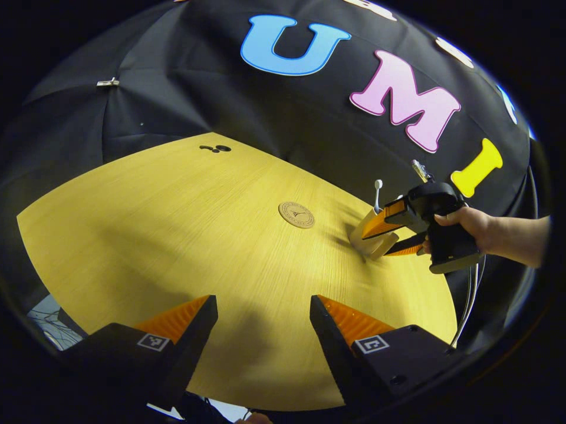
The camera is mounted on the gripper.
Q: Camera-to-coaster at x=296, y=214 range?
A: Somewhere near 0.429 meters.
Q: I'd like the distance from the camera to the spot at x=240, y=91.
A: I'd say 0.523 meters.
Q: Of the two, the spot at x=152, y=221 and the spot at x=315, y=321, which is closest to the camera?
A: I'd say the spot at x=315, y=321.
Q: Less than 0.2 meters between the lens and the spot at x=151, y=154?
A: No
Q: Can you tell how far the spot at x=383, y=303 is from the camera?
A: The spot at x=383, y=303 sits about 0.299 meters away.
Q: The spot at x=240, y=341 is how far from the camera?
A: Its depth is about 0.164 meters.
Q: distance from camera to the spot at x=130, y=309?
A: The depth is 0.131 meters.
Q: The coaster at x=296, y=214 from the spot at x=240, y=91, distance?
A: About 0.526 meters.
